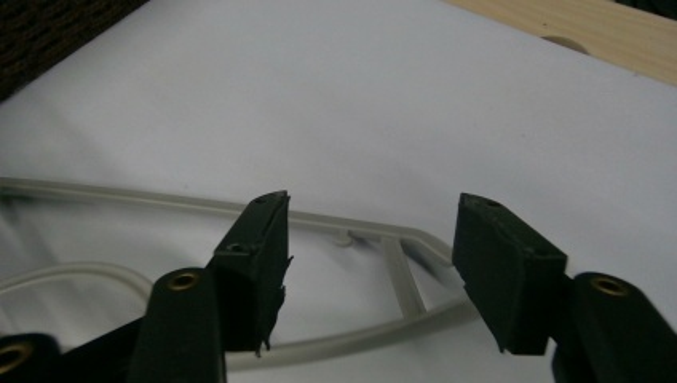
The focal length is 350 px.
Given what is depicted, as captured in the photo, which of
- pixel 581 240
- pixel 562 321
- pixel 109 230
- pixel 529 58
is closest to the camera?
pixel 562 321

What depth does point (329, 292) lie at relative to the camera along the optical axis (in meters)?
0.190

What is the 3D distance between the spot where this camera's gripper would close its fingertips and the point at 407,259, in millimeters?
92

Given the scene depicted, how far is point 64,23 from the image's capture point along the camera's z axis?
28.4 centimetres

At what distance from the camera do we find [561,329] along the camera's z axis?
68mm

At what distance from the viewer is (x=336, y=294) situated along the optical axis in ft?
0.621

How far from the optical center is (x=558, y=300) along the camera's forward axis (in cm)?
6.9

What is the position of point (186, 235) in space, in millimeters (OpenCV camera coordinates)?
(-94, 27, 215)

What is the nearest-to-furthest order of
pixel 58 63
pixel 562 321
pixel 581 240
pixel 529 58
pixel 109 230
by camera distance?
1. pixel 562 321
2. pixel 581 240
3. pixel 109 230
4. pixel 529 58
5. pixel 58 63

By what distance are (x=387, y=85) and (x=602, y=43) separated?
0.595ft

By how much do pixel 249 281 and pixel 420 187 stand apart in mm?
162

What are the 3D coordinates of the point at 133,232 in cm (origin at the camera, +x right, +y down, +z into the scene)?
(-13.0, 2.6, 22.0)

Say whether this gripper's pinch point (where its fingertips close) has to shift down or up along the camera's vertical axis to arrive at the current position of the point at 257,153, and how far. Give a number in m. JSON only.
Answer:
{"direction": "up", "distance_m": 0.032}

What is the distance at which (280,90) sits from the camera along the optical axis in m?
0.260

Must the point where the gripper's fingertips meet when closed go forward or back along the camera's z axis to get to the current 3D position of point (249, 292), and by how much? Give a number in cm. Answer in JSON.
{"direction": "back", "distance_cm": 4.4}

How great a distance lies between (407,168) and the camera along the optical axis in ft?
0.720

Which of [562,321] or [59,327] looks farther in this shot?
[59,327]

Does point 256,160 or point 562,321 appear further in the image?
point 256,160

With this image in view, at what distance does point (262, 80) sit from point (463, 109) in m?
0.150

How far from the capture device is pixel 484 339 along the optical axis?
6.79 inches

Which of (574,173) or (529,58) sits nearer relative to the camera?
(574,173)

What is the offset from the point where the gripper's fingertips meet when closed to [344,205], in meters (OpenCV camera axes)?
(-0.005, 0.002, 0.100)

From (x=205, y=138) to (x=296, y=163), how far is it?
7.2cm

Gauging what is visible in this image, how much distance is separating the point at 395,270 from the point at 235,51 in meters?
0.217

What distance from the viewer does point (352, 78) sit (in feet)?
0.846

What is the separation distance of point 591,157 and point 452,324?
0.135 metres

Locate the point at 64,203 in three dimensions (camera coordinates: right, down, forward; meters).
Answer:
(-0.186, 0.008, 0.235)
